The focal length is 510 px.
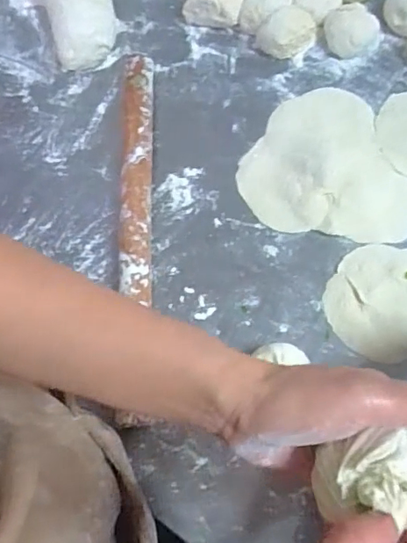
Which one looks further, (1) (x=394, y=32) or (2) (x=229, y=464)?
(1) (x=394, y=32)

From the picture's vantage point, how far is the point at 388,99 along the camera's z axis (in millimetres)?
584

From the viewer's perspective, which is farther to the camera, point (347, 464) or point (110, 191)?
point (110, 191)

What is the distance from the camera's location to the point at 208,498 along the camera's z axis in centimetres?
48.2

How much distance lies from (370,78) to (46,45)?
40.4 centimetres

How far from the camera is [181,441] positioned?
49.6cm

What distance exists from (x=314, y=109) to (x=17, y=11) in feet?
1.33

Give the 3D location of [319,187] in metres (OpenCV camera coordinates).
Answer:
(0.125, -0.090, 0.539)

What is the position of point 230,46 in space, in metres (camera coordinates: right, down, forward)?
(0.033, -0.277, 0.619)

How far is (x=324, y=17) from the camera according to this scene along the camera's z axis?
1.971 feet

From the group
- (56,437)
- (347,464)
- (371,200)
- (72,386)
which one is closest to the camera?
(347,464)

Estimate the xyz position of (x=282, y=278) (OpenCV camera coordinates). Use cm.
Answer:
(8.3, 0.8, 53.6)

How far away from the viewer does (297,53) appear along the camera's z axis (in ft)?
1.98

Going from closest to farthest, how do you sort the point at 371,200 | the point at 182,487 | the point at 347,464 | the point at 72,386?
the point at 347,464 → the point at 72,386 → the point at 182,487 → the point at 371,200

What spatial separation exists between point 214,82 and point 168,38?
0.09 m

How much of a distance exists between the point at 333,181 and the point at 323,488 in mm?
364

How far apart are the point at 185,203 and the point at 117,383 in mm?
328

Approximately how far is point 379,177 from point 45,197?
37.3cm

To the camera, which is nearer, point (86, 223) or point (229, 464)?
point (229, 464)

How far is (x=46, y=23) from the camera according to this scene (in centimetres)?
65.4

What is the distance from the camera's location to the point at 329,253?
1.754 feet

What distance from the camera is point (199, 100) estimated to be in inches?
23.80

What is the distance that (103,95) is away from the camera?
2.010 ft
